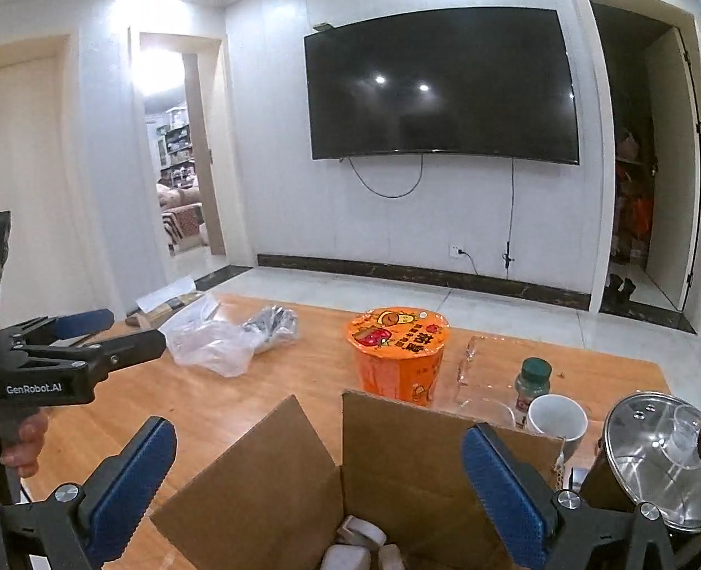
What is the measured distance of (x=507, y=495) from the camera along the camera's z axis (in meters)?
0.074

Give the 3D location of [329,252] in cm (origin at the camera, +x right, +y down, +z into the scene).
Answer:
(-14.7, -22.9, 242.5)

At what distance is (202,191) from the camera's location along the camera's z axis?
2.902 m

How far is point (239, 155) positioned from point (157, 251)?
1011 millimetres

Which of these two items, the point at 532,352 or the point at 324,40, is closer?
the point at 532,352

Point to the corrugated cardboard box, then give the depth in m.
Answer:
[387,469], 0.218 m

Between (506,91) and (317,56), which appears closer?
(506,91)

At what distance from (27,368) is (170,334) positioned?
1.628 feet

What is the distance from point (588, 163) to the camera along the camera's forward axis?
1.420 meters

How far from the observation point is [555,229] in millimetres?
1644

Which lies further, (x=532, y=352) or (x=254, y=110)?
(x=254, y=110)

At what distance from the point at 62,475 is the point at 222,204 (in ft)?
8.710

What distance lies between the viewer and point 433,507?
207 millimetres

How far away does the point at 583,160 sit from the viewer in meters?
1.431

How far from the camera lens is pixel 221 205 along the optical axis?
269.8 centimetres

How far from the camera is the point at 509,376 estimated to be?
499 mm

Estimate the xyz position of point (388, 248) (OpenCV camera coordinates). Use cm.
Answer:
(24.8, -23.8, 219.8)

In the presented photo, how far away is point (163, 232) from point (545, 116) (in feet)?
7.679
